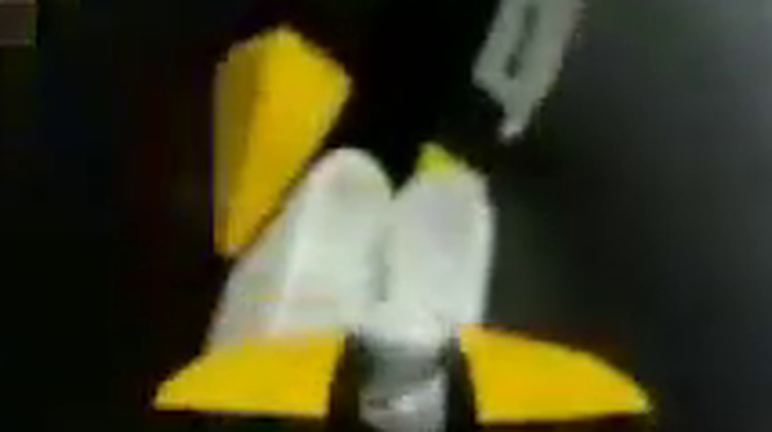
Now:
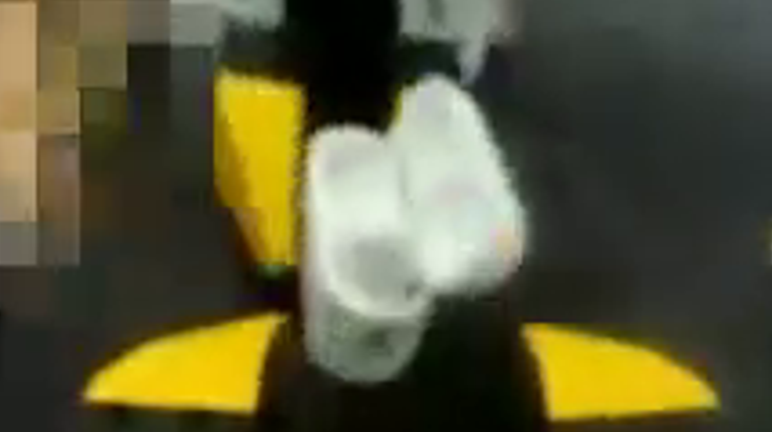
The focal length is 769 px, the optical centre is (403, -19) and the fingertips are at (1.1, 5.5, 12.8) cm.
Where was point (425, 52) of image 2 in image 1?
[481, 108]
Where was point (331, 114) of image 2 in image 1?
[362, 135]
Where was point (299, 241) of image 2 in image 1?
[259, 239]
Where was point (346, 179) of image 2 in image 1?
[339, 212]
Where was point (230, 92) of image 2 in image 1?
[282, 44]
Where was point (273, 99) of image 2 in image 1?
[318, 77]
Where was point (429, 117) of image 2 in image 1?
[442, 208]
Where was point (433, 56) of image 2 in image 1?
[485, 113]
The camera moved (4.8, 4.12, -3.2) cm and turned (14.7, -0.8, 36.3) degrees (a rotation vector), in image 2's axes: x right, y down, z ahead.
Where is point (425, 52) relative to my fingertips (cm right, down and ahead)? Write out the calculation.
Match in image 1: (481, 108)
Lens distortion: small
Corrected for the turn = (481, 108) rotated by (-14.7, 0.8, -36.3) degrees = (624, 229)
Shift in x = 624 - 425 = 199 px
Pixels from centre = 624 - 403 = 221 px
Depth = (focal length * move right - pixels from centre * move ahead) / shift = (769 * 4.8 - 221 * (-3.2)) / 199 = (3691.2 - (-707.2)) / 199 = 4398.4 / 199 = 22.1 cm
Right of the camera = (x - centre x) * depth / focal length = (425 - 403) * 22.1 / 769 = 0.6 cm
Down from the camera = (y - centre y) * depth / focal length = (52 - (-19)) * 22.1 / 769 = 2.0 cm
From the fingertips = (right, down, depth) - fingertips = (0.6, 2.0, 22.1) - (1.1, 5.5, 12.8) = (-0.5, -3.5, 9.3) cm
Is that point where the fingertips would close? no
